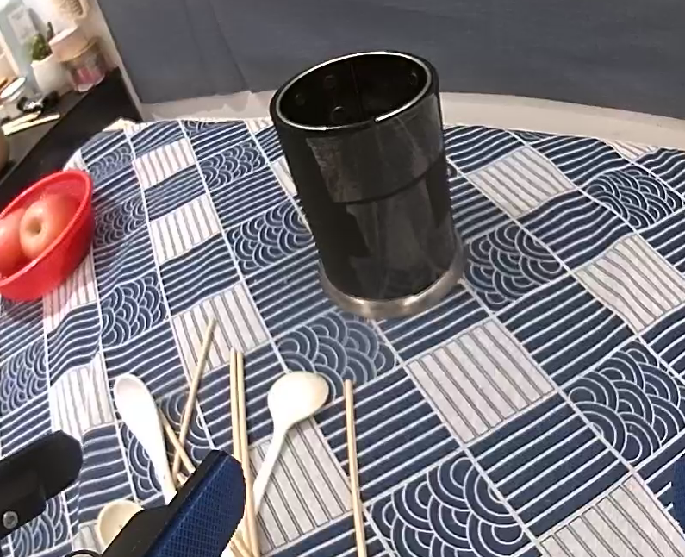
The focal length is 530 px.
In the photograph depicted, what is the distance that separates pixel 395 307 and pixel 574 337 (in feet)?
0.431

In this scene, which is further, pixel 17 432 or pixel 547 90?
pixel 547 90

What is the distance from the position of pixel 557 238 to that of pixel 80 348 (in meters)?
0.433

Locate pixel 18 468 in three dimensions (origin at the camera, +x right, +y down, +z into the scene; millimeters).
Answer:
(-96, 51, 125)

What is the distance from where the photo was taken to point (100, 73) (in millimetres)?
734

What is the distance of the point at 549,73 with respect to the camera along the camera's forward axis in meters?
0.498

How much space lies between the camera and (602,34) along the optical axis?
1.432 ft

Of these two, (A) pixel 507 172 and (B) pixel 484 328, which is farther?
(A) pixel 507 172

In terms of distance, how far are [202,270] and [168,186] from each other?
0.560 feet

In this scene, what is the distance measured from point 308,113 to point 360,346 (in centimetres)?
16.8

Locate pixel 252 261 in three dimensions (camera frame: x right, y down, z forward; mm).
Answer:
(-80, -15, 470)

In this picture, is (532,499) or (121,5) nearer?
(532,499)

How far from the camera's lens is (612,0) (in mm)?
405

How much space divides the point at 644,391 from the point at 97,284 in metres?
0.501

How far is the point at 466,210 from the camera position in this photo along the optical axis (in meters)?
0.452

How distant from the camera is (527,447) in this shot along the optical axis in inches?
11.83

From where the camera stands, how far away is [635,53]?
1.422ft

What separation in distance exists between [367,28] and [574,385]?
43.9 centimetres

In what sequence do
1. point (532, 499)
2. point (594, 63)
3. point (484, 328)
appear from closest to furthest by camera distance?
point (532, 499) → point (484, 328) → point (594, 63)

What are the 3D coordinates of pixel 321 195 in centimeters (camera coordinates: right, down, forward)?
(-1.4, -5.1, 32.6)

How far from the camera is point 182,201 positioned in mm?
565

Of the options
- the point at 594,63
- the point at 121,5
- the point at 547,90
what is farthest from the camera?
the point at 121,5

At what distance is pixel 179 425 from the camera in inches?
14.80
